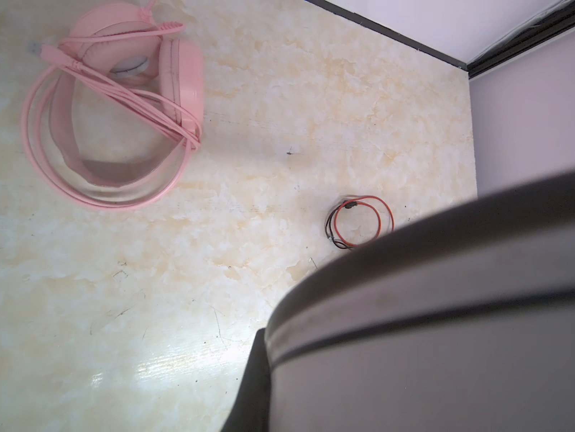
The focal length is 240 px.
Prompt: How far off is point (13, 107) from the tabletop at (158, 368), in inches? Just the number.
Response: 13.7

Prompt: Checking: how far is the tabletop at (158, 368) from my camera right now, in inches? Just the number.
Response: 12.7

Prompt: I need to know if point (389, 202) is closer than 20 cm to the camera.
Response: nope

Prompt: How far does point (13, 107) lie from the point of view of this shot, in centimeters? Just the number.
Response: 26.4

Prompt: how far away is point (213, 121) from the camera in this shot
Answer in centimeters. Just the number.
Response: 36.8

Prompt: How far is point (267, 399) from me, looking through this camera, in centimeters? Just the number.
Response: 6.4

